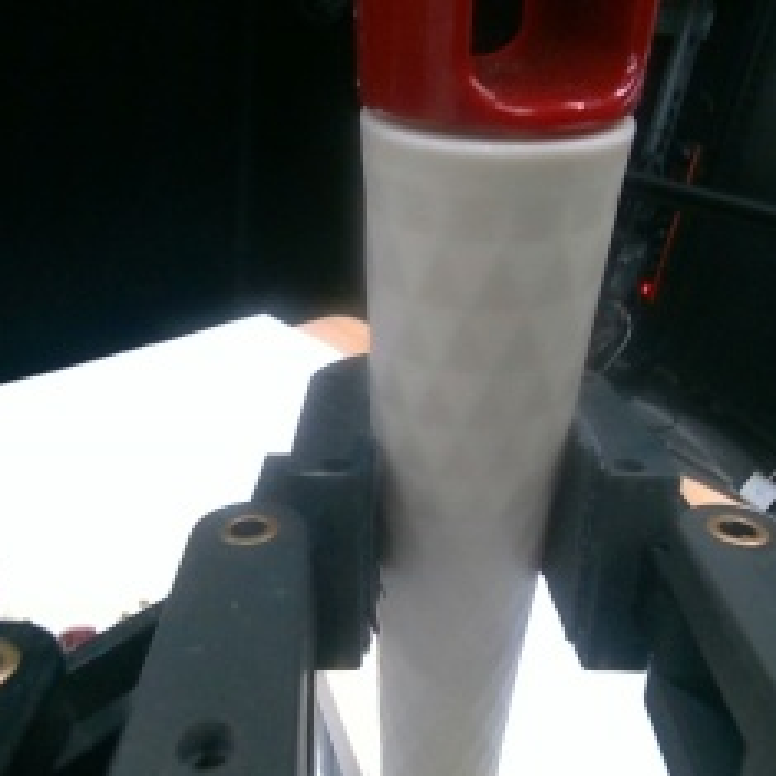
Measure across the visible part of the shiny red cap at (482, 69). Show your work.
Physical span ≈ 2.6 cm
Endpoints: (358, 69), (645, 69)
Apparent span = 645 - 358 = 287 px
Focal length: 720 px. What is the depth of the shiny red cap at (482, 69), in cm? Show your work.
Distance from the camera = focal length * physical span / apparent span = 720 * 2.6 / 287 = 6.5 cm
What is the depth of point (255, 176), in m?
1.405
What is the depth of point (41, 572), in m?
0.346
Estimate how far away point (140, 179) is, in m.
1.212
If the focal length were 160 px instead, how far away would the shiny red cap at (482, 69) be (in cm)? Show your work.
Distance from the camera = focal length * physical span / apparent span = 160 * 2.6 / 287 = 1.4 cm
